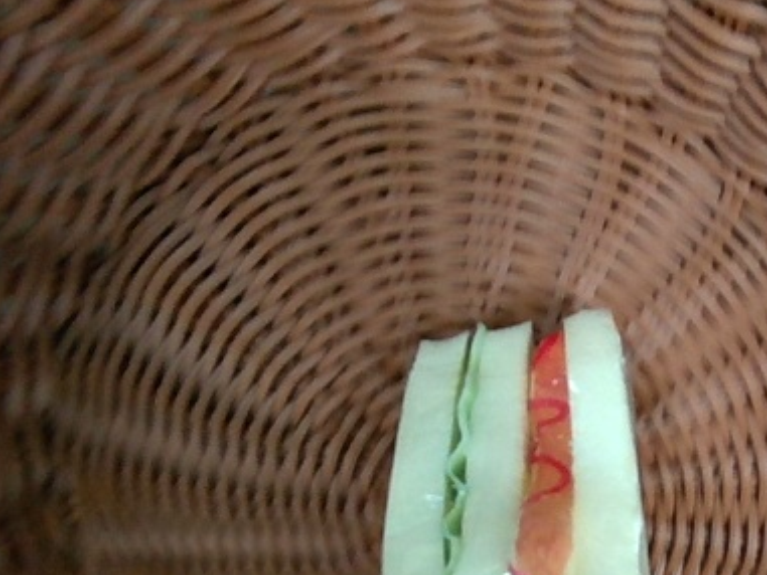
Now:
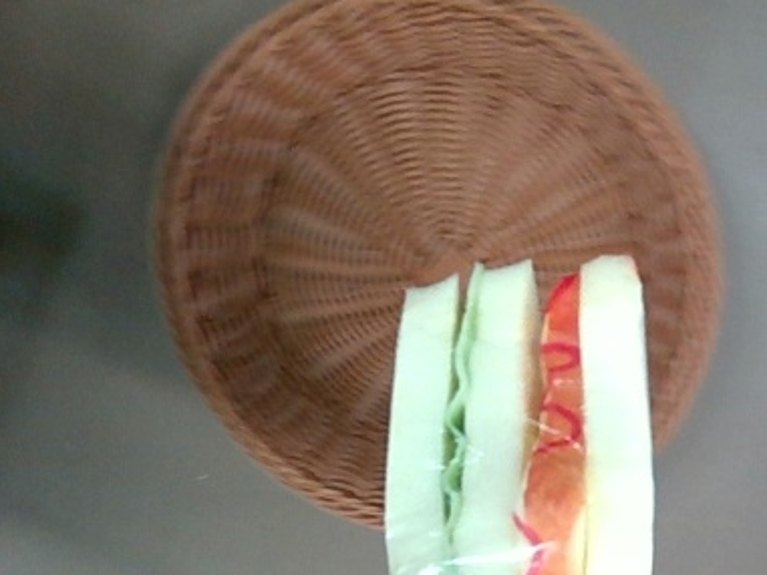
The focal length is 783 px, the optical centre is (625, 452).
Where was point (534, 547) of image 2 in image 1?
moved
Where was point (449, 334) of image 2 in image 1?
moved
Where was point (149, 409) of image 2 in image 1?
out of view
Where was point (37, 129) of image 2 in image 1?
out of view
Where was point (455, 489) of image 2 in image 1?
moved
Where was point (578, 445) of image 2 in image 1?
moved
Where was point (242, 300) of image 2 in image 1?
out of view
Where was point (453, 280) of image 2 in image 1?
moved
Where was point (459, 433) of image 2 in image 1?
moved
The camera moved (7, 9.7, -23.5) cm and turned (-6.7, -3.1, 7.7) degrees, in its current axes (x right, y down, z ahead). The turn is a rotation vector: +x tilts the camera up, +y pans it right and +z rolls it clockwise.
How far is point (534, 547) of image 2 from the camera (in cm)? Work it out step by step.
Match in image 1: it moved, so can't triangulate
Estimated depth ≈ 12.0 cm
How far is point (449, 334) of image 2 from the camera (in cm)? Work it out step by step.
Match in image 1: it moved, so can't triangulate
Estimated depth ≈ 13.2 cm
